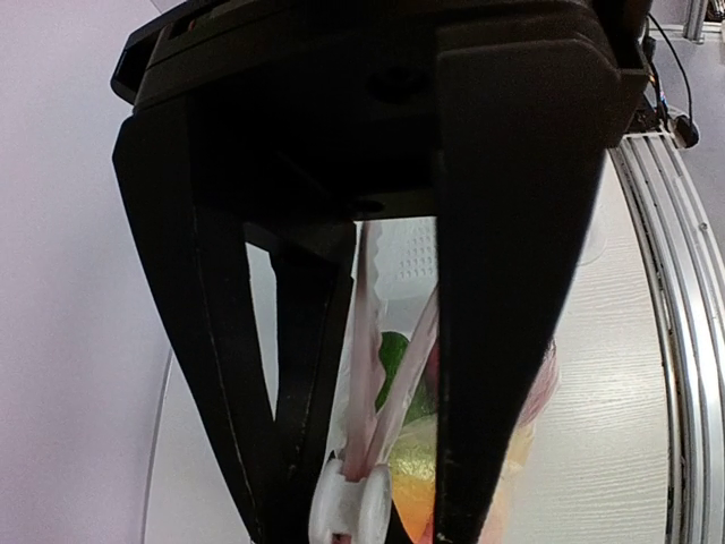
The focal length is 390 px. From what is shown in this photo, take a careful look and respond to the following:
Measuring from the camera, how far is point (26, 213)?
38.6 centimetres

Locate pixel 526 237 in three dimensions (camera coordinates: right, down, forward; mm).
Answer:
(18, -3, 36)

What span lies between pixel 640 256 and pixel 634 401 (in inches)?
7.10

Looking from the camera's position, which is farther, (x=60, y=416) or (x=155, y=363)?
(x=155, y=363)

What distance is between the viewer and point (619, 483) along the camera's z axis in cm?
29.3

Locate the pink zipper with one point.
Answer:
(365, 340)

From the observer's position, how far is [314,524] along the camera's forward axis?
0.06m

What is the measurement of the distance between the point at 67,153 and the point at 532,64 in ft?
2.04

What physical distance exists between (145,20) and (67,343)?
1.974 feet

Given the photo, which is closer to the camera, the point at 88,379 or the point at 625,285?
the point at 625,285

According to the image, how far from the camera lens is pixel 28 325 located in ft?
1.24

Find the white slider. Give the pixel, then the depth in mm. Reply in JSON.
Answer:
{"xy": [351, 506], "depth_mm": 67}

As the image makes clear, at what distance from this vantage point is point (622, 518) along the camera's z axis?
0.27m

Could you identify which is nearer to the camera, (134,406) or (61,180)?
(61,180)

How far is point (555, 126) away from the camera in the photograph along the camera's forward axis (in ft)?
0.11

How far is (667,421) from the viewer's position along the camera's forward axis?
0.30m

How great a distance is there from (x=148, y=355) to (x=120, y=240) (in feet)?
0.64

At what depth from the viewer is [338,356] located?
0.303ft

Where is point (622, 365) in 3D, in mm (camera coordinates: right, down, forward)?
(303, 112, 348)
